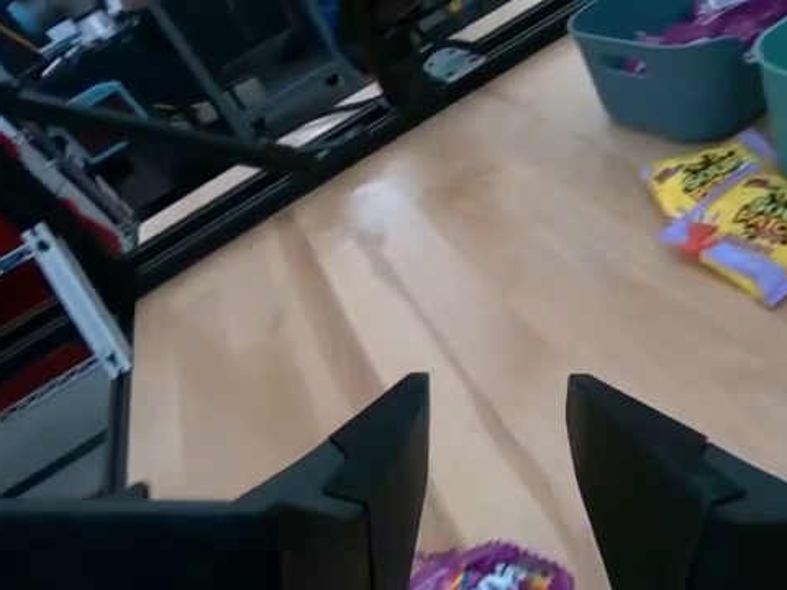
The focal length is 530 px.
Report the depth value at the yellow packet at (x=764, y=230). In m, please.
Answer: 0.285
What lateral offset separates the yellow packet at (x=764, y=230) from the gripper's fingertips, in m? Count right as positive.
Answer: +0.159
